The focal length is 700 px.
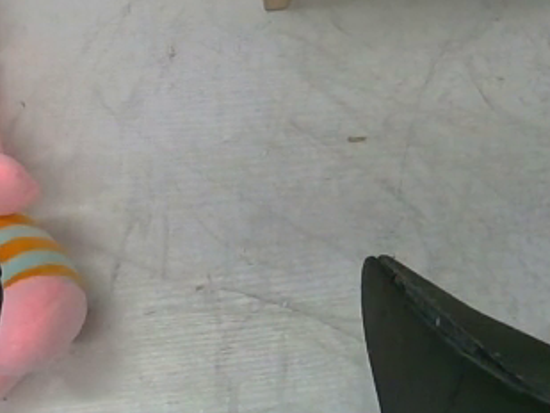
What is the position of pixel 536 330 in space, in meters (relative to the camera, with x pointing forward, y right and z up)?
(0.373, 0.133, -0.063)

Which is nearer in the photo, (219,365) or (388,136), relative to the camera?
(219,365)

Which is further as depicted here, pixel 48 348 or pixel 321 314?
pixel 321 314

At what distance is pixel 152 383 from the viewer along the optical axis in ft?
1.194

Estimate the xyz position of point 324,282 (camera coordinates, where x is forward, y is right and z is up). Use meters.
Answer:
(0.380, 0.026, -0.040)

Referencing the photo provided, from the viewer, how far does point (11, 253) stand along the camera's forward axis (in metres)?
0.310

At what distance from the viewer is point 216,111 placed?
1.349 ft

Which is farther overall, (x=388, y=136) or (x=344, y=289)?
(x=388, y=136)

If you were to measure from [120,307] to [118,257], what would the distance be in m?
0.028

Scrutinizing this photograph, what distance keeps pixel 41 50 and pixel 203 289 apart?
184 mm

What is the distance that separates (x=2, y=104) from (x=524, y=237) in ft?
1.017

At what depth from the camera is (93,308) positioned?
37.6 centimetres

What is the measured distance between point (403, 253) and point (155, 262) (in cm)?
13.4

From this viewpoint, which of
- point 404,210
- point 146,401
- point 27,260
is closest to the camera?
point 27,260

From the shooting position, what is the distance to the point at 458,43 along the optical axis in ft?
1.389

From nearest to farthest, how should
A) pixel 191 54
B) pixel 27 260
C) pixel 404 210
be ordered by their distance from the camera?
pixel 27 260, pixel 404 210, pixel 191 54

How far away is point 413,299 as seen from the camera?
0.381 feet

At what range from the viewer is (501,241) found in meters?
0.387

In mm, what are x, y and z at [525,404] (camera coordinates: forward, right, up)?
(77, 26, -21)

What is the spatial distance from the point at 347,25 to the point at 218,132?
104mm

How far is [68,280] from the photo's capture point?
32.5 cm

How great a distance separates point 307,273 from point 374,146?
83 millimetres

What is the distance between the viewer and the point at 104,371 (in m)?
0.366
